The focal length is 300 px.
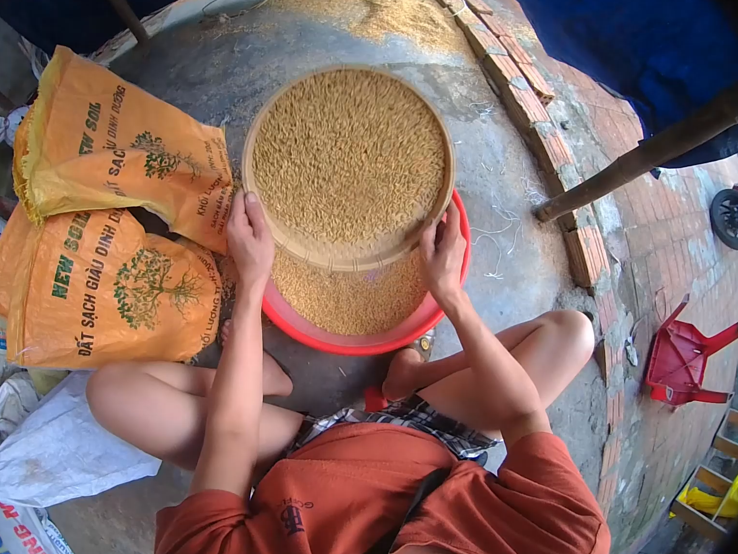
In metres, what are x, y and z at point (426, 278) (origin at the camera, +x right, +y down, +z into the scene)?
(0.076, 0.002, 0.387)

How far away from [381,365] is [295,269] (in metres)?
0.308

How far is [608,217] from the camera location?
78.2cm

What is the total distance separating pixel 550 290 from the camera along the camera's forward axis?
0.740 meters

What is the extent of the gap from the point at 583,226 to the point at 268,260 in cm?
83.2

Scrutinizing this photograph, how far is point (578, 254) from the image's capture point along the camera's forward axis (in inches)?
27.81

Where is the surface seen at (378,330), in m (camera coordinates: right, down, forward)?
(0.022, 0.117, 0.642)

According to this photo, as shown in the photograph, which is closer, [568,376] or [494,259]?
[568,376]

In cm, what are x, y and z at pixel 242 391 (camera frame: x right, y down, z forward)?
(-15.7, 14.5, 33.0)

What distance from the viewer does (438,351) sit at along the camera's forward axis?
2.266 feet

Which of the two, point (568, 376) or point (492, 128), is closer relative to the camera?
point (568, 376)

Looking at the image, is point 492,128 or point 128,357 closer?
point 128,357

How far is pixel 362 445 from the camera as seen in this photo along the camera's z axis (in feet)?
1.052

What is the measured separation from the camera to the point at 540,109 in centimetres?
76.0

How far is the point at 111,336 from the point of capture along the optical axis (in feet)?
1.174

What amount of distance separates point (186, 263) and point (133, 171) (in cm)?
21.4

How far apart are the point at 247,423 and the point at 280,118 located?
0.387m

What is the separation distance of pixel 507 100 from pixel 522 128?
120mm

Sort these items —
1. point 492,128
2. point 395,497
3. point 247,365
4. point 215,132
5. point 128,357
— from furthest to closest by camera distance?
point 492,128
point 215,132
point 128,357
point 247,365
point 395,497

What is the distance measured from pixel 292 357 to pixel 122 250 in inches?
17.38

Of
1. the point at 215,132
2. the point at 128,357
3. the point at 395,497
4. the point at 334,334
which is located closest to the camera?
the point at 395,497

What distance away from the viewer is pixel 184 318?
517mm

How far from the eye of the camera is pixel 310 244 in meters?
0.401
